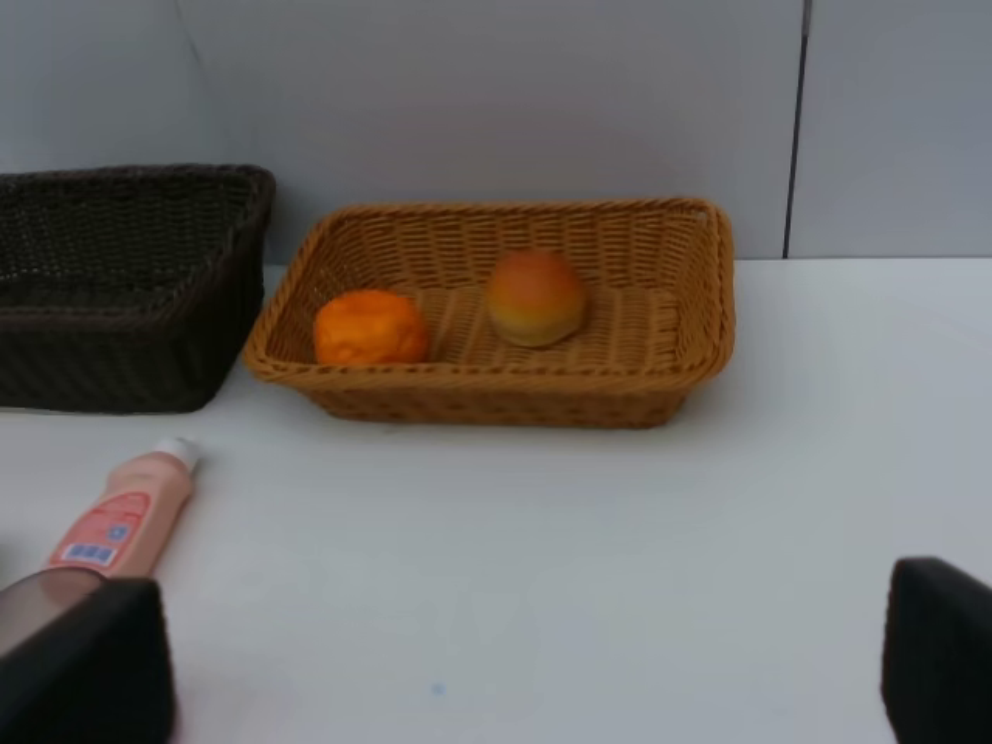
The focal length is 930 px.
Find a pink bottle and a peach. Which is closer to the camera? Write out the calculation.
Pink bottle: at (118, 538), depth ≈ 50.8 cm
Peach: at (535, 293), depth ≈ 60.0 cm
Comparison: 50.8 < 60.0
Answer: pink bottle
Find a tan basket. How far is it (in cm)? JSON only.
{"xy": [653, 259], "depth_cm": 65.5}
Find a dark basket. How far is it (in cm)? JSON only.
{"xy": [132, 264], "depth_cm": 73.2}
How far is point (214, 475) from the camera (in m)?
0.585
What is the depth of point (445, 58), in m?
0.618
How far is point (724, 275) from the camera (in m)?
0.572
